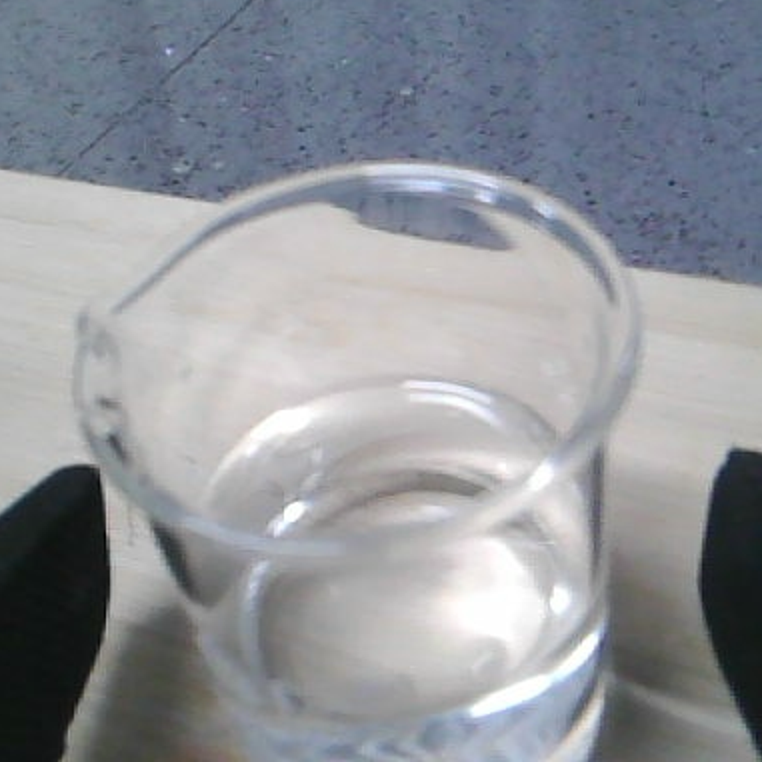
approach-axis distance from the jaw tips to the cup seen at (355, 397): 0.017 m
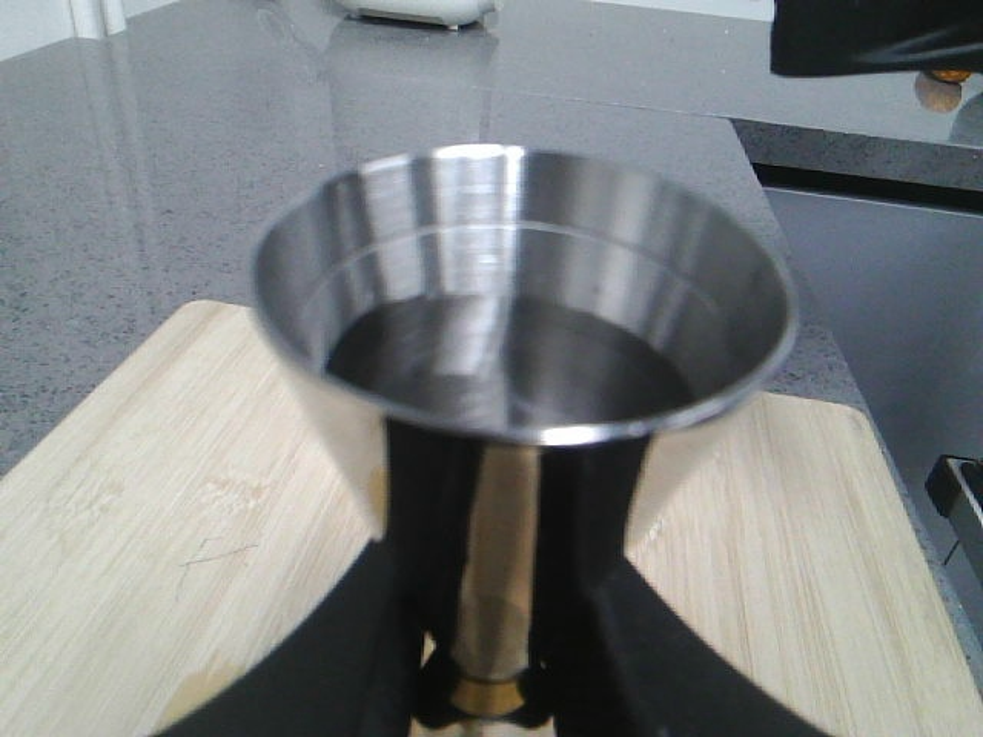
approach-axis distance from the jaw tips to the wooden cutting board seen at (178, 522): 0.091 m
